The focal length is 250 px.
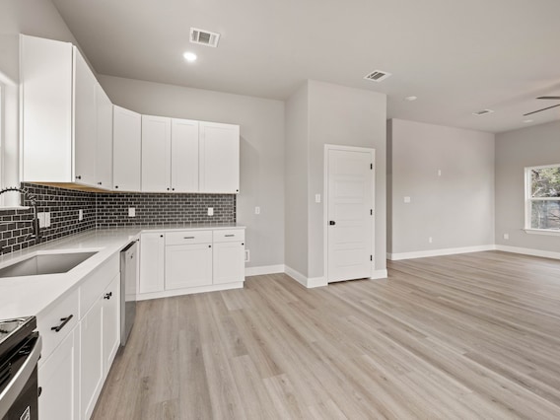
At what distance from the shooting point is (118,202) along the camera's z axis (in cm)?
347

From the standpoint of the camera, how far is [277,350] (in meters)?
2.14

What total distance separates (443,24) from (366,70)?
1.00m

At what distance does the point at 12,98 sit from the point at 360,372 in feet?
10.5

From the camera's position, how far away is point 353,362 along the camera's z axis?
202 cm

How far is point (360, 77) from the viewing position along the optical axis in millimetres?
3700

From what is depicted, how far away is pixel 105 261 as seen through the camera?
5.06 feet

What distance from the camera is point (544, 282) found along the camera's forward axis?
13.7 feet

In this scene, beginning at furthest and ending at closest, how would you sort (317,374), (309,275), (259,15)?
(309,275) > (259,15) > (317,374)

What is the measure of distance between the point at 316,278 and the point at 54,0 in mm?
4161

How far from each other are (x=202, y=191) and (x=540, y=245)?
24.7 ft

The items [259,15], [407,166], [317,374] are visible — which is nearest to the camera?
[317,374]

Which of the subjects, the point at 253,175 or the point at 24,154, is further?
the point at 253,175

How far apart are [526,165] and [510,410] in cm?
686

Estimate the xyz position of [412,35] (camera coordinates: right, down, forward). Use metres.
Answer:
(1.40, -1.87, 2.79)

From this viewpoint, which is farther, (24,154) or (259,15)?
(259,15)

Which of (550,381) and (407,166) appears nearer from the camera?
(550,381)

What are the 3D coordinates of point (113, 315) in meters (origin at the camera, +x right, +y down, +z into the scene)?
(-1.25, 0.79, 1.84)

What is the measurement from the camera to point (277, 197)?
4.44 metres

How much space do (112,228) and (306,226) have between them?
2695mm

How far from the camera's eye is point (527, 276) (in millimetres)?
4479

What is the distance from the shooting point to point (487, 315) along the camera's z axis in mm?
2938

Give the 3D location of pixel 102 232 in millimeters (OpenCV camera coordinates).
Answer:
(-2106, 262, 2879)
